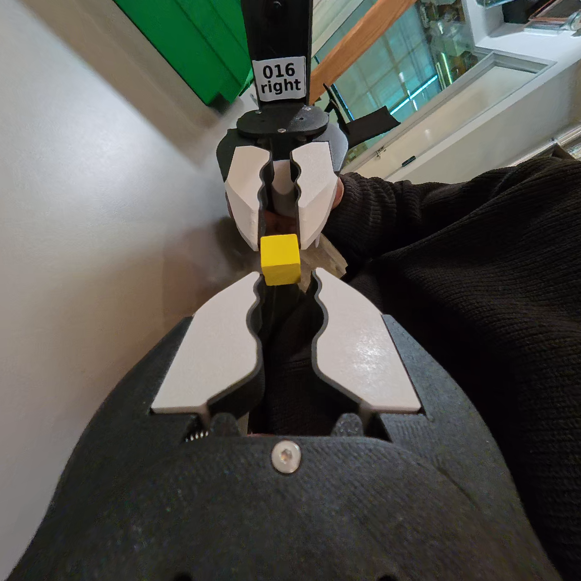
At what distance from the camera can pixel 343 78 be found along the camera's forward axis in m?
4.387

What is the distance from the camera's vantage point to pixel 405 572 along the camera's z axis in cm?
3.7

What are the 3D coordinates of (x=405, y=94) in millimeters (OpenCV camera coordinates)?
(2155, -3686, 4585)

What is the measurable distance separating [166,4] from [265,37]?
0.183m

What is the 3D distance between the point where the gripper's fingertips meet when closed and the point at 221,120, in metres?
0.305

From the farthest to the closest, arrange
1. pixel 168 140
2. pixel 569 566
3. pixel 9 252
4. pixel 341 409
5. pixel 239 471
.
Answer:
pixel 168 140, pixel 569 566, pixel 9 252, pixel 341 409, pixel 239 471

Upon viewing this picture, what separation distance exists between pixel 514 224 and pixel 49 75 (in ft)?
1.272

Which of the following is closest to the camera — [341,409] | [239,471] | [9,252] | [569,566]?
[239,471]

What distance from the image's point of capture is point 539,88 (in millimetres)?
2160

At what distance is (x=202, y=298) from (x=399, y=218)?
1.130ft

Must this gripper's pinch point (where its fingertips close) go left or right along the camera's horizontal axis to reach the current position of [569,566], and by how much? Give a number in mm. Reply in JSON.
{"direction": "right", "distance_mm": 150}

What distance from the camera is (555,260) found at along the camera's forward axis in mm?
197

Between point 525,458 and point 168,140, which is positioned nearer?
point 525,458

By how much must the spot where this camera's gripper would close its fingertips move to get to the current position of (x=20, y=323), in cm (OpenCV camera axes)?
(-10.7, 2.3, -4.6)

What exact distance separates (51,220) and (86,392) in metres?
0.087

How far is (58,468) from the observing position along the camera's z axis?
89 mm

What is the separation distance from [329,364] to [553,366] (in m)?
0.194

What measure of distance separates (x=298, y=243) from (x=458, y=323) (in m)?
0.179

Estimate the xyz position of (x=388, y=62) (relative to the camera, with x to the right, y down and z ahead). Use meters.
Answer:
(1.736, -4.055, 4.335)

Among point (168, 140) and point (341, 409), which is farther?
point (168, 140)

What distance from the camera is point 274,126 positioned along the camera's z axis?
186 millimetres

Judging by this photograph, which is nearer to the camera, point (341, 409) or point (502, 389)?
point (341, 409)

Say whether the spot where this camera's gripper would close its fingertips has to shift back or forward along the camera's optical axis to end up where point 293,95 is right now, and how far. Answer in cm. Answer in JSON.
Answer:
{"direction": "forward", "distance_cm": 5.7}

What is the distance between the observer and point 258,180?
0.156 meters

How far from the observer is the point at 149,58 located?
0.845ft

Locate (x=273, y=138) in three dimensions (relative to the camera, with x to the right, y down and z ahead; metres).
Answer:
(-0.013, -0.115, 0.184)

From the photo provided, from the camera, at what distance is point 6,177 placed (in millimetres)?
115
